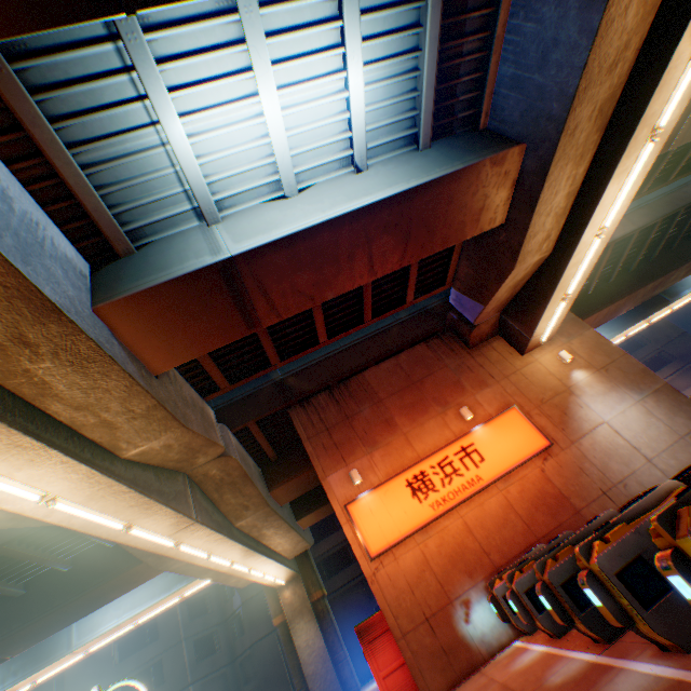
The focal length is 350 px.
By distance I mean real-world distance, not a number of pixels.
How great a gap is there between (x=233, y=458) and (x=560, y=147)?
1224 centimetres

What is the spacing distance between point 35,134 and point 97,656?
133 feet

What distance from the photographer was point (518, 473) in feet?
35.5

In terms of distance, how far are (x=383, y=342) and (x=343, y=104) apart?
9114 mm

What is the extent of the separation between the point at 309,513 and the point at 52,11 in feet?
65.9

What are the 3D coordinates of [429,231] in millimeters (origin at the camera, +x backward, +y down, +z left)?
(-8523, -2810, -2064)

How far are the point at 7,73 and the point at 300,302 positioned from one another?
18.3 ft

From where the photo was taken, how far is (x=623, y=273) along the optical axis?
20.4m

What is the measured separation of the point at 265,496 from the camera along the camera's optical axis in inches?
526

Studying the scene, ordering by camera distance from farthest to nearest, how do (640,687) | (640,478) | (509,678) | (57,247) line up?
(640,478)
(509,678)
(57,247)
(640,687)

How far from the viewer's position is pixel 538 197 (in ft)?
27.1

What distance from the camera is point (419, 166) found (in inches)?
310

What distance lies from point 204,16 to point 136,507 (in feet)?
31.7

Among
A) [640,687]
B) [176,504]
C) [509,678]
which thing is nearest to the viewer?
[640,687]

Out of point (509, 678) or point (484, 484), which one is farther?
point (484, 484)

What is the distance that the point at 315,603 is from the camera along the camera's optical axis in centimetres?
2045

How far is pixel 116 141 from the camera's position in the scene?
5754mm

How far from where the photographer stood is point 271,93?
611 cm

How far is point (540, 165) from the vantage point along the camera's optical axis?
7879 millimetres

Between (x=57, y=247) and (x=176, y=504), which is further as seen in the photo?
(x=176, y=504)

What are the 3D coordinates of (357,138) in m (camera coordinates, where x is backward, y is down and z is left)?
(-7.38, -4.42, -0.27)

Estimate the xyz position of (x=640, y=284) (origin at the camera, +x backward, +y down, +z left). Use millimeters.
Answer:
(-19781, -3493, -16907)

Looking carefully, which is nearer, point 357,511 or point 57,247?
point 57,247
